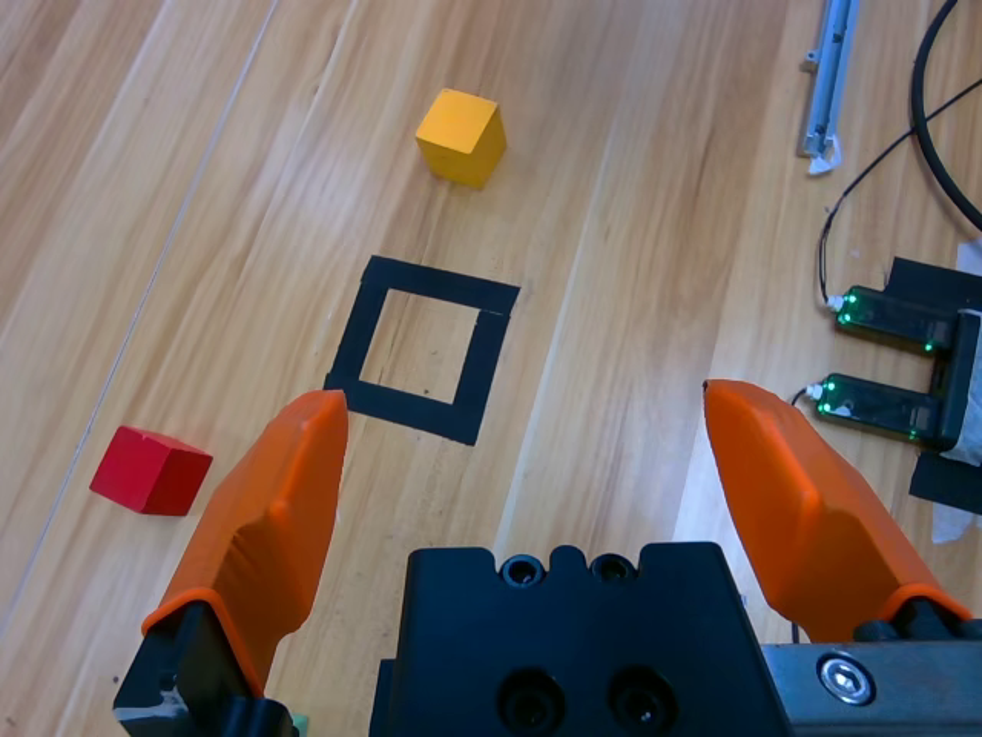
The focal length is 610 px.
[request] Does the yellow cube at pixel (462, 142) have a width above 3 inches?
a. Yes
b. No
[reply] b.
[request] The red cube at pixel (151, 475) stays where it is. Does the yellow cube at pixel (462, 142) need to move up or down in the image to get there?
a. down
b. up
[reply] a.
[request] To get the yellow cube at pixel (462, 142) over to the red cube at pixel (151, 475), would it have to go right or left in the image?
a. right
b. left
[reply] b.
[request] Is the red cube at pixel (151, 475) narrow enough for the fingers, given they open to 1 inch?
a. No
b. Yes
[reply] a.
